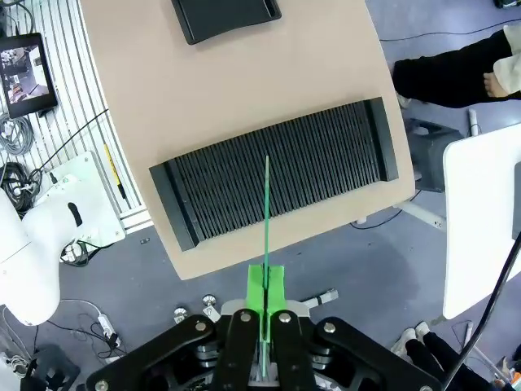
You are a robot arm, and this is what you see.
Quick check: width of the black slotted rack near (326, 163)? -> around 17.7 cm
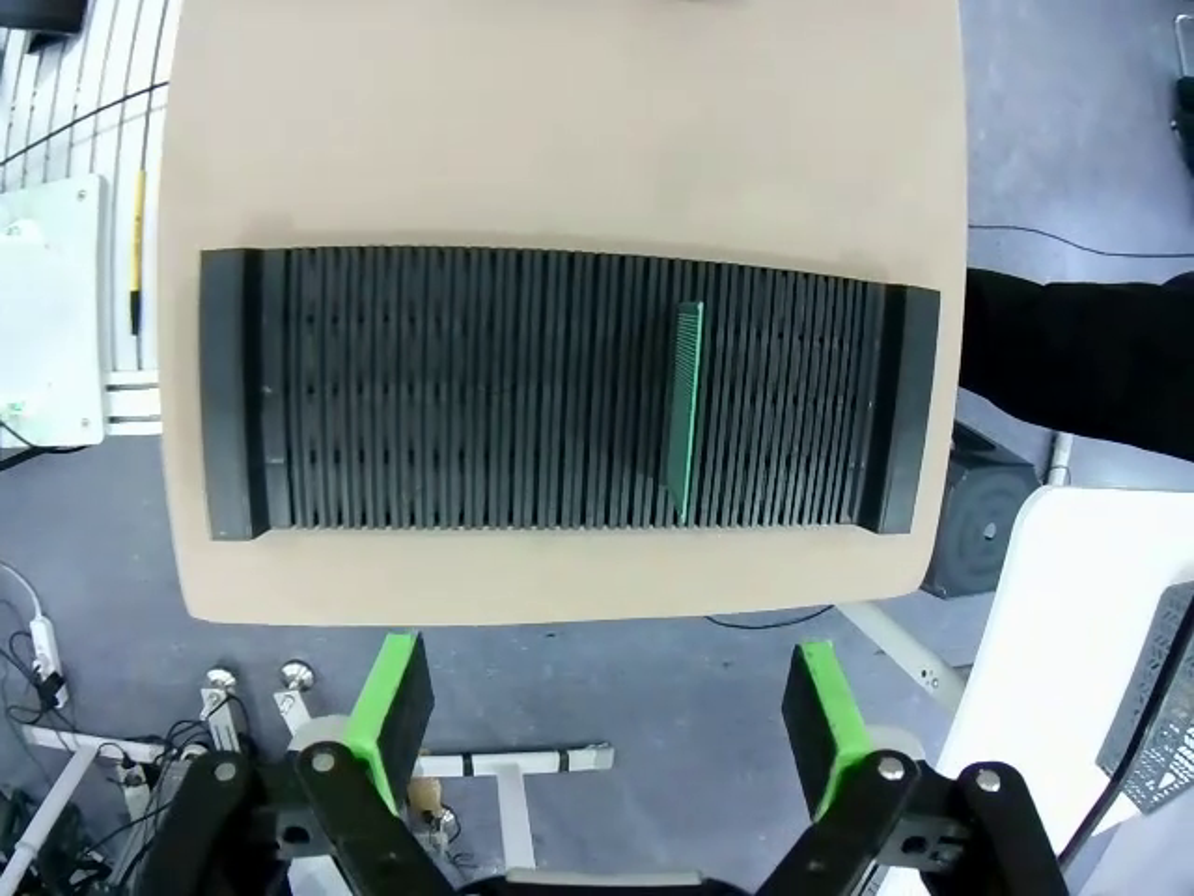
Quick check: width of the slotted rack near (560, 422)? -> around 17.7 cm
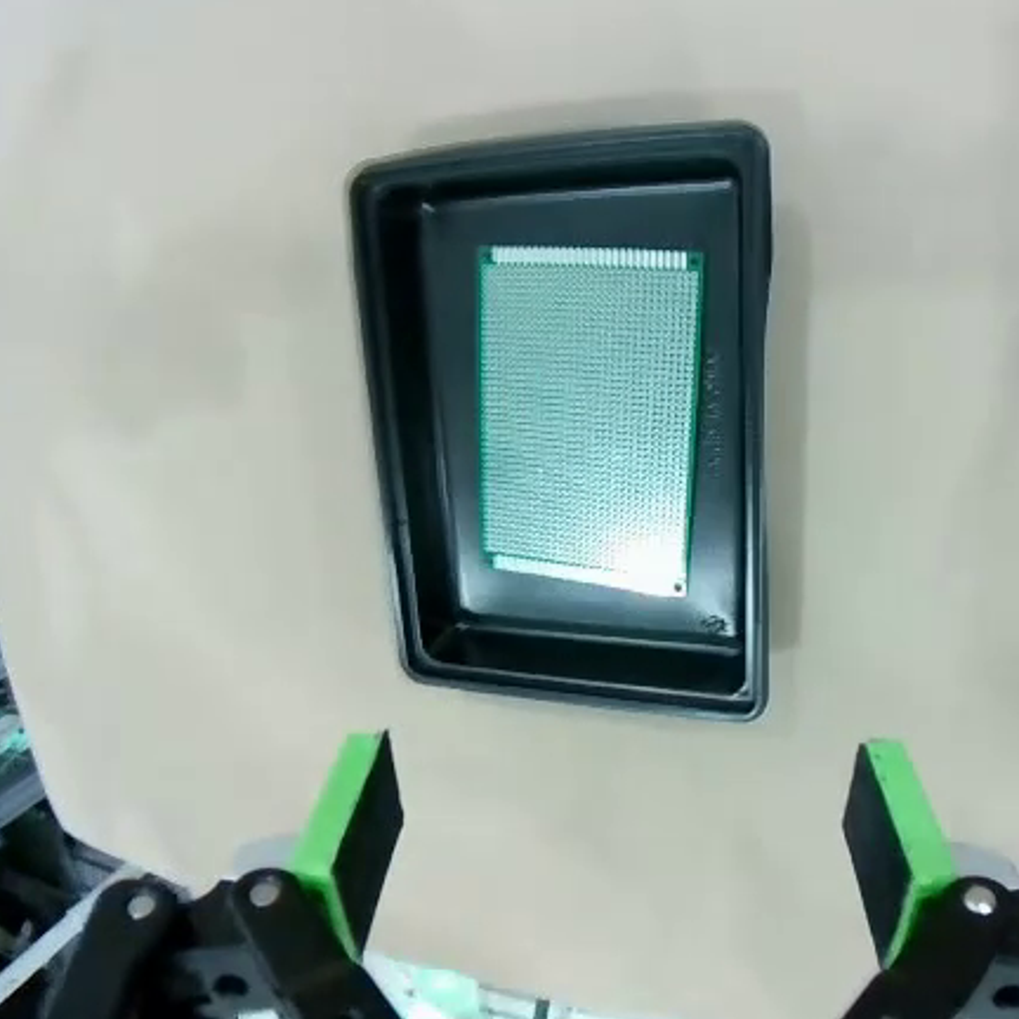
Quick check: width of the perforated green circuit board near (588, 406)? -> around 7.8 cm
